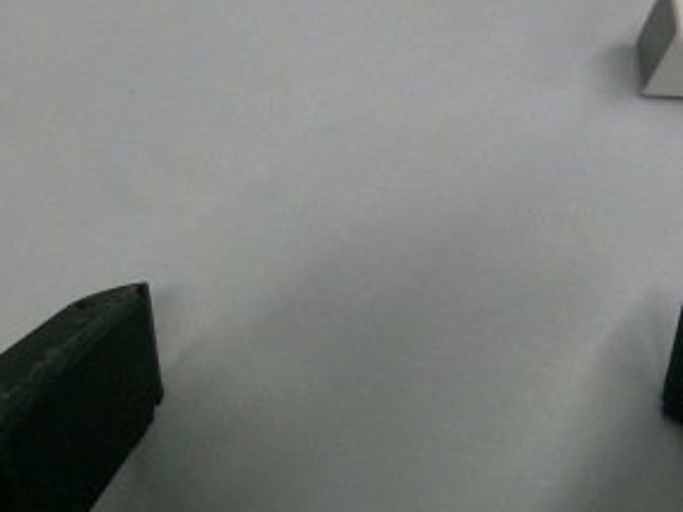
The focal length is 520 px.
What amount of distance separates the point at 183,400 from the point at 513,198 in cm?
8.1

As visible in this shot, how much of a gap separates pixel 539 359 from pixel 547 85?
0.072m

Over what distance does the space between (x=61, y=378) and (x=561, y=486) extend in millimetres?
80

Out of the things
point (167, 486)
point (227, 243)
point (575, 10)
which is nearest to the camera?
point (167, 486)

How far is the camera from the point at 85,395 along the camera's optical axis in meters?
0.065

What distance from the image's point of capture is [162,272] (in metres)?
0.111

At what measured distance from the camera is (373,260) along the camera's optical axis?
0.360 ft

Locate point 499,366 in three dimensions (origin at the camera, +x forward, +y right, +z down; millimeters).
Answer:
(98, 30, 21)

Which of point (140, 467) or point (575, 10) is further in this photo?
point (575, 10)

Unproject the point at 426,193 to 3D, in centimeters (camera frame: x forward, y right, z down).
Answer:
(11.7, 1.9, -1.4)

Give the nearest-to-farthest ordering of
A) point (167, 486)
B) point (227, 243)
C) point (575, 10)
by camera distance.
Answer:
point (167, 486)
point (227, 243)
point (575, 10)

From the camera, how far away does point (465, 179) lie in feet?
0.387

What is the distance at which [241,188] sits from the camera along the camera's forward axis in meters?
0.120

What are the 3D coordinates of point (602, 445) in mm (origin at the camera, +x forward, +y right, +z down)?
(90, 47, 34)

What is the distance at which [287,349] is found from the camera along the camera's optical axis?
4.01 inches

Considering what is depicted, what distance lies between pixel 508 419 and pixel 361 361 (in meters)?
0.029

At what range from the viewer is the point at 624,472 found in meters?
0.088

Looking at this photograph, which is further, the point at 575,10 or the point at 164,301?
the point at 575,10

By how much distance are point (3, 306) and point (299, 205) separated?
6.4cm

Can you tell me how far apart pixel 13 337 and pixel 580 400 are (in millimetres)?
111

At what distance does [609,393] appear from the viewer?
0.310ft

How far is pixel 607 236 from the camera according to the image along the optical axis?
0.359ft

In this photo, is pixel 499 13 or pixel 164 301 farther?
pixel 499 13
